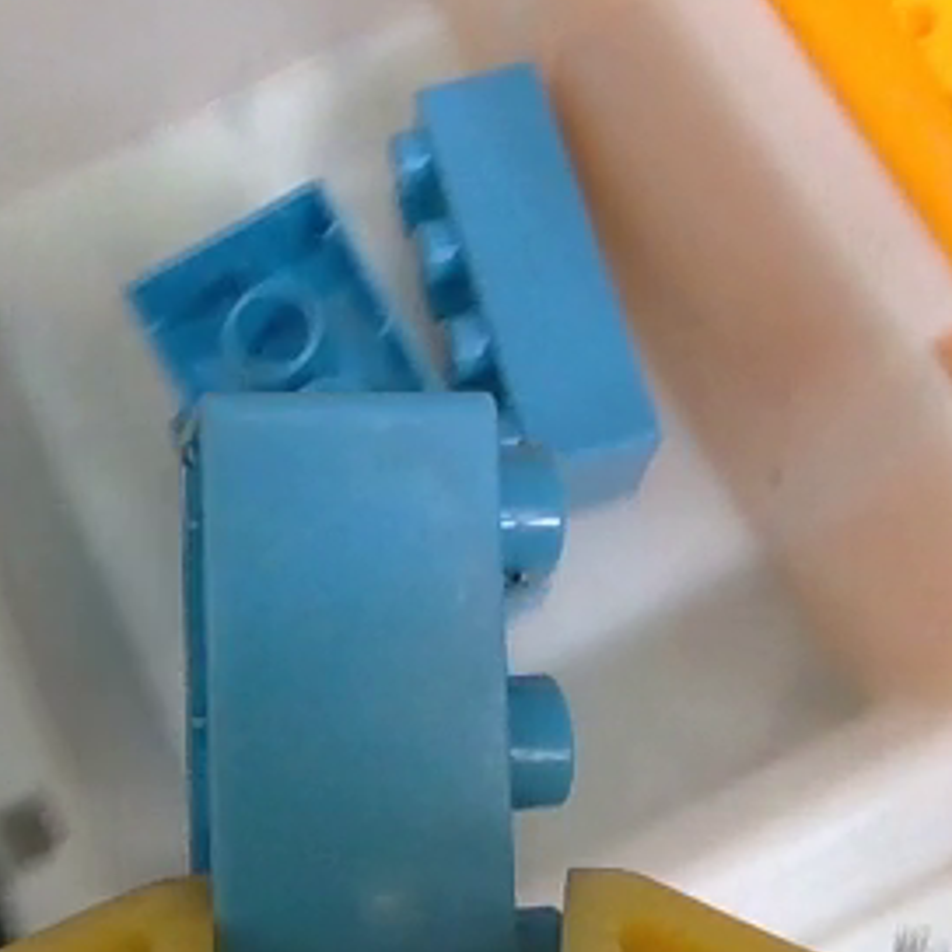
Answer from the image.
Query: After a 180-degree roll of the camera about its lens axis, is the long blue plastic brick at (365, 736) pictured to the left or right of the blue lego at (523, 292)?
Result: right
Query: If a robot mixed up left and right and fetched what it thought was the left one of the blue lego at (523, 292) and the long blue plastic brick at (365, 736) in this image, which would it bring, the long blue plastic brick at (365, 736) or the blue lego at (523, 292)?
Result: the blue lego
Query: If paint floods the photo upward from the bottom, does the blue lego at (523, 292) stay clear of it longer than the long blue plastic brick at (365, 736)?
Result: yes
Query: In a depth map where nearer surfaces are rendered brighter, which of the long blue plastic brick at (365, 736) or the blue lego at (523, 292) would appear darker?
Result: the blue lego
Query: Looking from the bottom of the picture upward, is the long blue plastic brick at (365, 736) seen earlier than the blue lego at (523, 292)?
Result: yes
